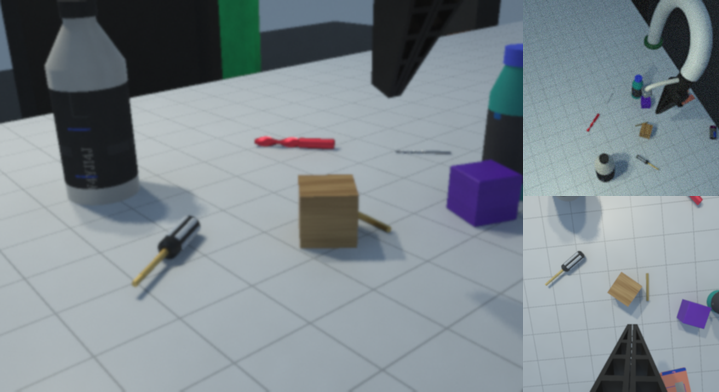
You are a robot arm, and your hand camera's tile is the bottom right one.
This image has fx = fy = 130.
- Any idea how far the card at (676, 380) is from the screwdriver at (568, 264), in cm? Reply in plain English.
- The card at (676, 380) and the screwdriver at (568, 264) sit about 30.7 cm from each other.
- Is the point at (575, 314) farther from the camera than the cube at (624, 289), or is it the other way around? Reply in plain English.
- Between the point at (575, 314) and the cube at (624, 289), the more distant from the lens is the point at (575, 314).
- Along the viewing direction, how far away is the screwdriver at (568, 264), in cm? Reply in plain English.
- The z-distance from the camera to the screwdriver at (568, 264) is 25.2 cm.
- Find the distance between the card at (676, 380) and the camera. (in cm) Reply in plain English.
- The camera sees the card at (676, 380) at a depth of 26.5 cm.
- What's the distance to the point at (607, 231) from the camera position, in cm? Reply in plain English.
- Measured from the camera, the point at (607, 231) is 25.4 cm away.
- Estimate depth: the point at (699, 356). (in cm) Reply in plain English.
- The distance from the camera to the point at (699, 356) is 25.6 cm.
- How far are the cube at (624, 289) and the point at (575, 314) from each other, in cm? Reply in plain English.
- As the crow flies, the cube at (624, 289) to the point at (575, 314) is 12.0 cm.
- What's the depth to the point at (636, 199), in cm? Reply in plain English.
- The image puts the point at (636, 199) at a depth of 24.2 cm.
